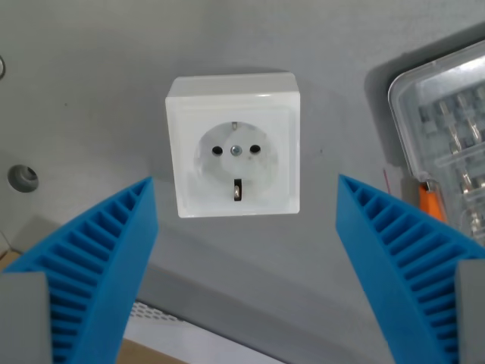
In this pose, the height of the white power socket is 0.05m.
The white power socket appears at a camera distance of 0.23m.
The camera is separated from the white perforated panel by 0.30m.
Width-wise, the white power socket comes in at 0.06m.
